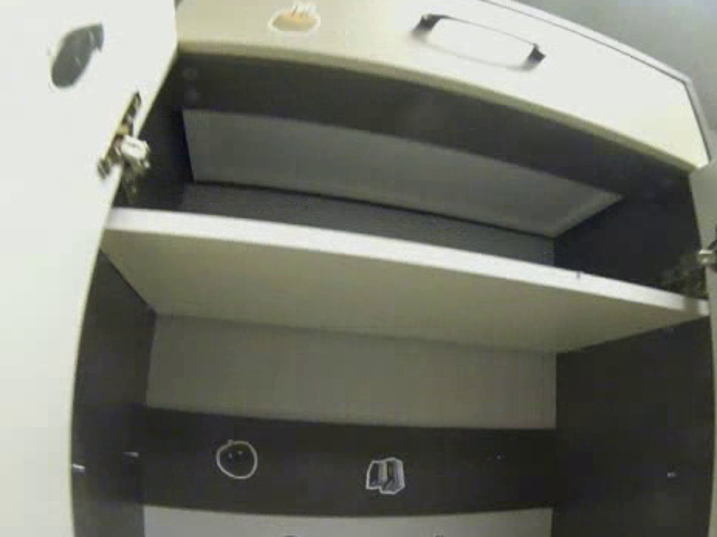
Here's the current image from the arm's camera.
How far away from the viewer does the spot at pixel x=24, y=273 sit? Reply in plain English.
The camera sees the spot at pixel x=24, y=273 at a depth of 17.4 cm.
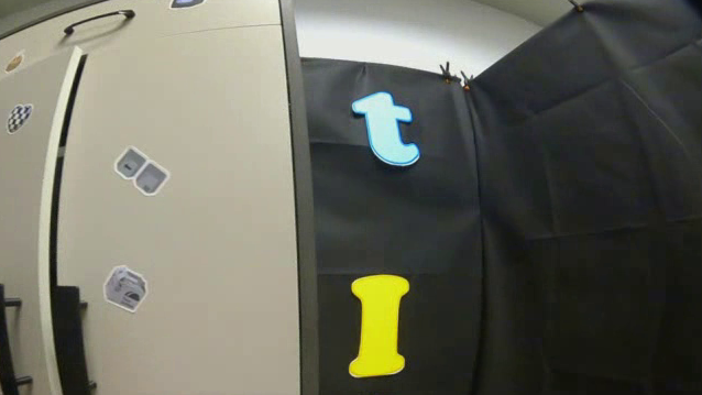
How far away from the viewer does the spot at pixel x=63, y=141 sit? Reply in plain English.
The camera sees the spot at pixel x=63, y=141 at a depth of 29.5 cm.
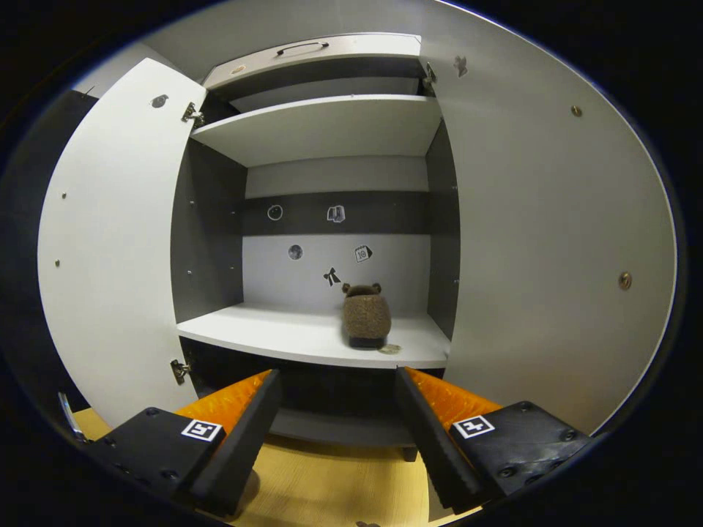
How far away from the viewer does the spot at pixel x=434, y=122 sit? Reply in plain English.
The camera sees the spot at pixel x=434, y=122 at a depth of 35.9 cm.
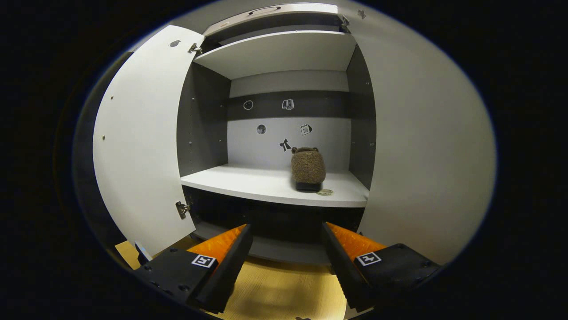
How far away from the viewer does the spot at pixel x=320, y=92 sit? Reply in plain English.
The camera sees the spot at pixel x=320, y=92 at a depth of 45.3 cm.
